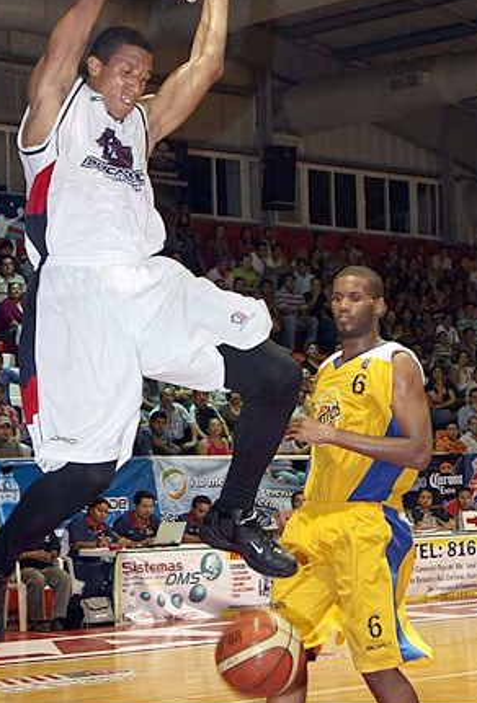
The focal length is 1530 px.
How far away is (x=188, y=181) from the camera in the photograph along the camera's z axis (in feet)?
92.2

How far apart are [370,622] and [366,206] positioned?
26.3 metres

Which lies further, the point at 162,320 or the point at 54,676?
the point at 54,676

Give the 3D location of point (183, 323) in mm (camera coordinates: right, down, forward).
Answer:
(-183, -93, 5113)

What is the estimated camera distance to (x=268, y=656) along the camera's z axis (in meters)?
5.71

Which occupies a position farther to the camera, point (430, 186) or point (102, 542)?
point (430, 186)

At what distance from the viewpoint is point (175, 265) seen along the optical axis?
206 inches

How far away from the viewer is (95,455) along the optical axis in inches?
195

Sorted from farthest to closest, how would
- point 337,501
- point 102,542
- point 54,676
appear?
point 102,542 → point 54,676 → point 337,501

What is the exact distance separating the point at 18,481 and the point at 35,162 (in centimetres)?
999

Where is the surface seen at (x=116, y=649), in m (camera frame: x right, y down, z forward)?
(-1.09, 2.67, 13.63)

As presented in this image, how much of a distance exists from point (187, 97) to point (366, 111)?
22768 mm

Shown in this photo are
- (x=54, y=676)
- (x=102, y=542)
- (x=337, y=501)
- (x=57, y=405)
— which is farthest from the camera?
(x=102, y=542)

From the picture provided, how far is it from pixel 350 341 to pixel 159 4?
18408mm

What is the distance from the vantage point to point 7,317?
20123mm

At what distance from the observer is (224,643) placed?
19.3 ft

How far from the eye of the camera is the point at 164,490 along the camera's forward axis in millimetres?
16265

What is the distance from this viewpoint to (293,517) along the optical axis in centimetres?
612

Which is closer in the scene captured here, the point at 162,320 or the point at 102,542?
the point at 162,320

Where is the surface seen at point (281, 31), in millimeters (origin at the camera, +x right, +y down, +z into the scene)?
(822, -6090, 29273)

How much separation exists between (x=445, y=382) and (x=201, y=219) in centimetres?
653

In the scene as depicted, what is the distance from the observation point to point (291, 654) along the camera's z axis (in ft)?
18.9

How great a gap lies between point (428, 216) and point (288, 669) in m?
27.6
